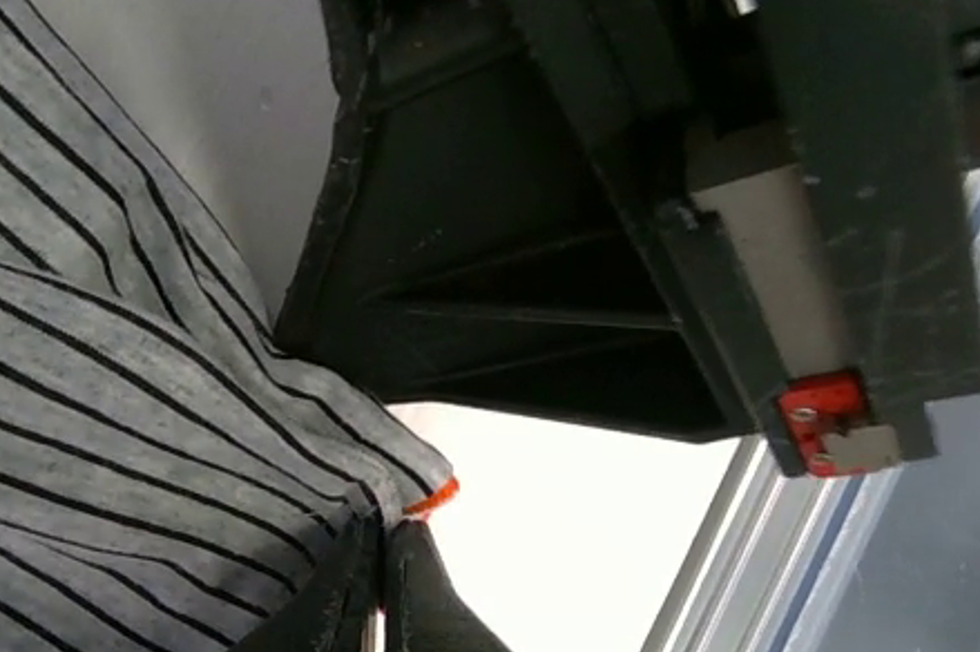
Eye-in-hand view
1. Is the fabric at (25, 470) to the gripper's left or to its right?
Left.
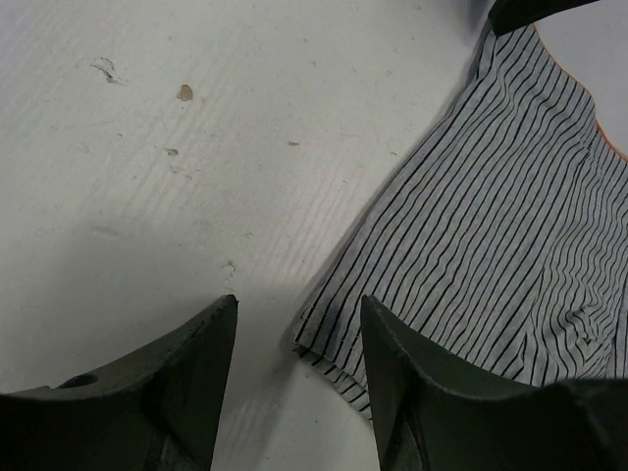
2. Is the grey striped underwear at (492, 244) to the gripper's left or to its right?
Right.
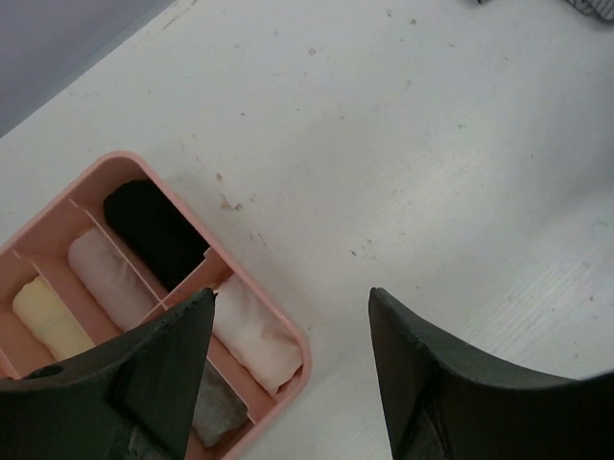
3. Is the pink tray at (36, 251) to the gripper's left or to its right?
Left.
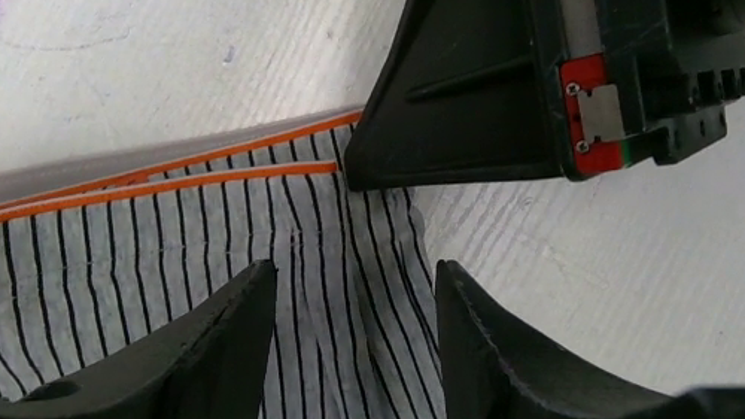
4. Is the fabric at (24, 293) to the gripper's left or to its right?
Left.
